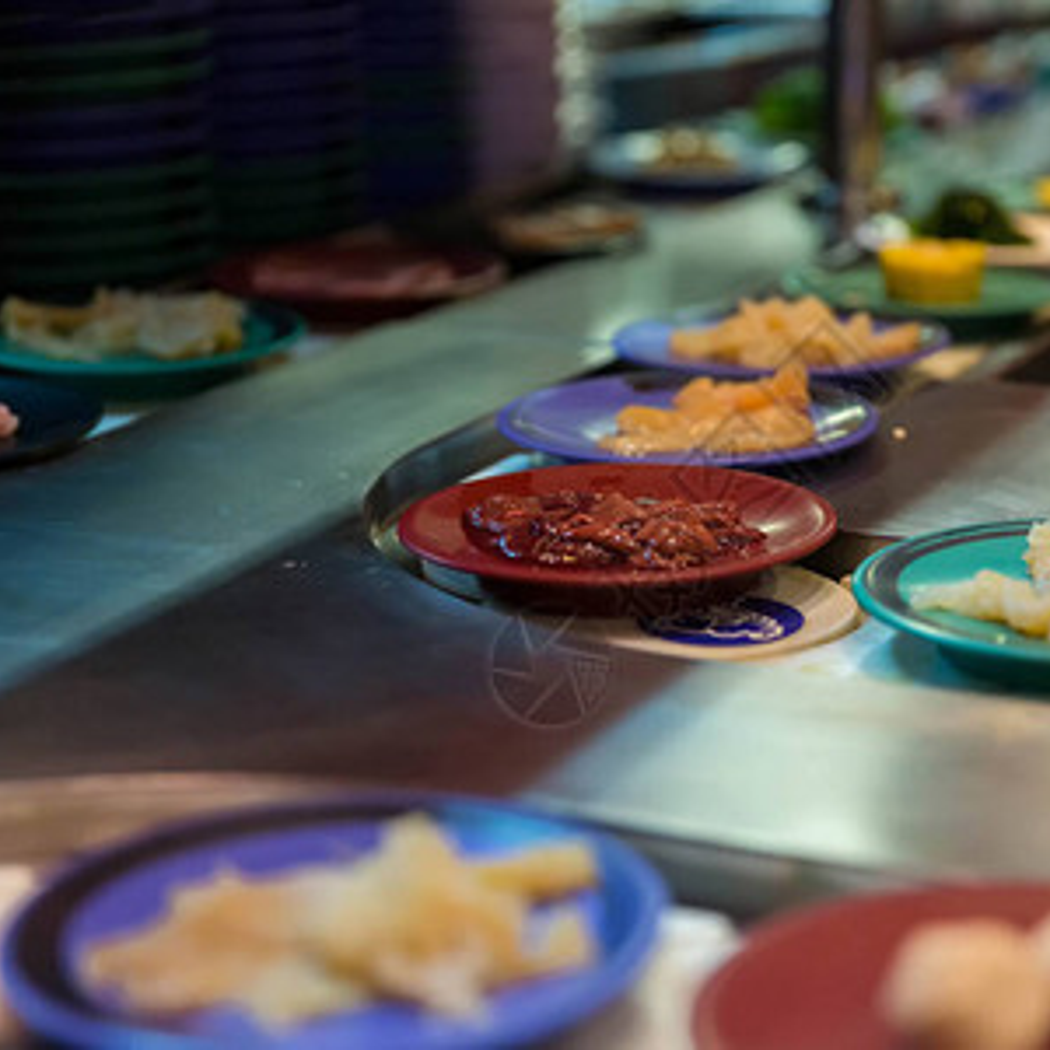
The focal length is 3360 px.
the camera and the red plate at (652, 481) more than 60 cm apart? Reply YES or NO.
YES

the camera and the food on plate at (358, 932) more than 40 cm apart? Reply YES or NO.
YES

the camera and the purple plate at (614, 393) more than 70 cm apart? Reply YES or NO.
YES

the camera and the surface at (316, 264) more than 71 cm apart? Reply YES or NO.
YES

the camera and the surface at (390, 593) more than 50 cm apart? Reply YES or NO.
YES

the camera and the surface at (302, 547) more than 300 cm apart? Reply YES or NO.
NO

